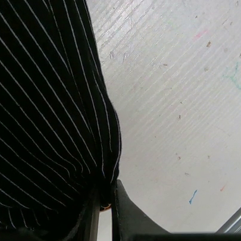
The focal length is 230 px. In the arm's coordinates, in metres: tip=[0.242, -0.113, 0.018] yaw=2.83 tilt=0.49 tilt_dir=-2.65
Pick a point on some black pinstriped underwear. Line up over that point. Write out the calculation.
Black pinstriped underwear: pixel (14, 107)
Going straight down, the gripper lands at: (106, 183)
Error right in the picture ≈ -0.045 m
Error up in the picture ≈ 0.054 m
Picture right, in the arm's axes = (cos(yaw), sin(yaw)) = (cos(2.83), sin(2.83)) = (-0.952, 0.307)
Picture up, in the arm's axes = (-sin(yaw), cos(yaw)) = (-0.307, -0.952)
Move = error right · picture right + error up · picture up = -0.045 · (-0.952, 0.307) + 0.054 · (-0.307, -0.952) = (0.026, -0.065) m
New position = tip + move = (0.242, -0.113) + (0.026, -0.065) = (0.268, -0.178) m
Length of the move = √(0.026² + (-0.065)²) = 0.070 m
Lined up before the move (within 0.02 m)? 0.070 ≥ 0.02, so no
